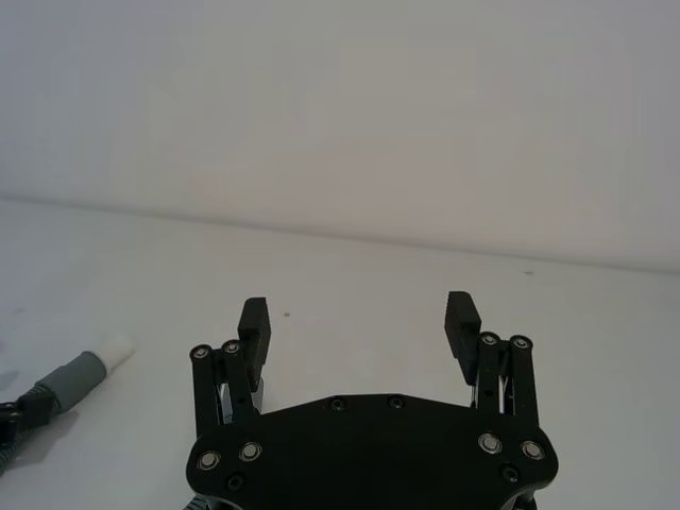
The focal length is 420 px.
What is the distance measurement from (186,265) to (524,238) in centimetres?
35.1

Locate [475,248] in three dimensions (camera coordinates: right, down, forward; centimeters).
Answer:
(14.7, -0.7, 46.0)

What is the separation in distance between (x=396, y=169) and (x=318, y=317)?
17.3 centimetres

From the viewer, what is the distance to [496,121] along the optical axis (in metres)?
0.383

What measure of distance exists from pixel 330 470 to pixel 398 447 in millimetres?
17

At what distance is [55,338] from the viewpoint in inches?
12.83

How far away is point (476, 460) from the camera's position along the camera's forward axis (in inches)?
3.86

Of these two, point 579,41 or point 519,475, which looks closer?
point 519,475

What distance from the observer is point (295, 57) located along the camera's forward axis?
385 millimetres

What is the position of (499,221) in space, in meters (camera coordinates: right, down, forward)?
(0.166, -0.035, 0.437)

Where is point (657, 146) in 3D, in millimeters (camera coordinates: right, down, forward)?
(282, -97, 370)

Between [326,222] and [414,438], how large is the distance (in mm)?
383

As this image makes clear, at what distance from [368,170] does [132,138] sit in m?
0.266

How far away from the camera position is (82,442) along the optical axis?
0.256 metres

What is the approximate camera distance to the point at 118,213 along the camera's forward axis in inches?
19.58

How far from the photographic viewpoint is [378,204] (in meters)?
0.452

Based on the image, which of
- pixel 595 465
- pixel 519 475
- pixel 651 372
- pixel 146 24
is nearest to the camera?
pixel 519 475

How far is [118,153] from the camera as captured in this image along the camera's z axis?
18.73 inches

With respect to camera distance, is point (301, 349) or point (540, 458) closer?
point (540, 458)

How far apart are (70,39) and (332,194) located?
0.304 metres

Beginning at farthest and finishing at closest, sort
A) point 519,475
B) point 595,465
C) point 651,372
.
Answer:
point 651,372
point 595,465
point 519,475

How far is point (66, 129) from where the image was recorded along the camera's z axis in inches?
18.47

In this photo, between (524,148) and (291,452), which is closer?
(291,452)
